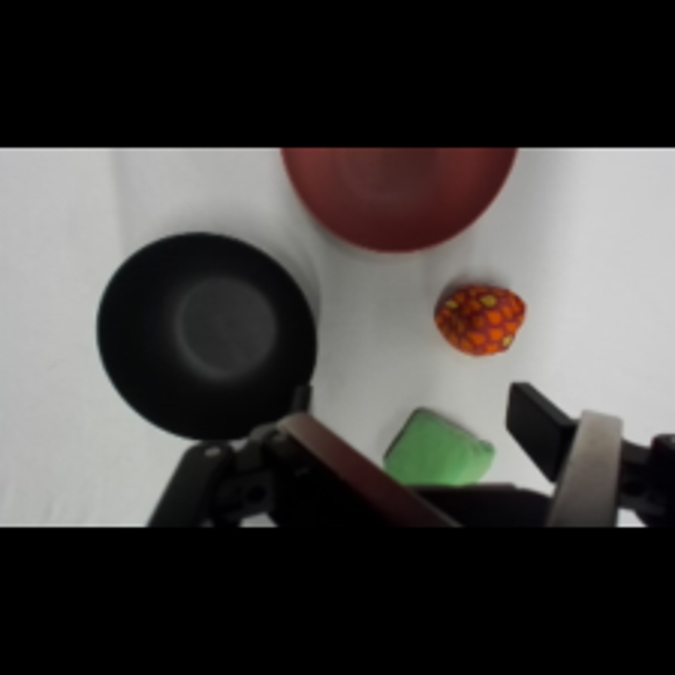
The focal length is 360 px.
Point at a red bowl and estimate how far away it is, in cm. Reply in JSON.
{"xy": [399, 194], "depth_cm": 32.2}
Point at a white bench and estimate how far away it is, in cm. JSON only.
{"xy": [61, 302], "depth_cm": 34.3}
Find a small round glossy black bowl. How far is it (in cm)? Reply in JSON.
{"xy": [206, 332], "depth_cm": 35.0}
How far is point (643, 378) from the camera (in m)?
0.372
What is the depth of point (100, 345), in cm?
29.1
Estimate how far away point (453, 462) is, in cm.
34.7
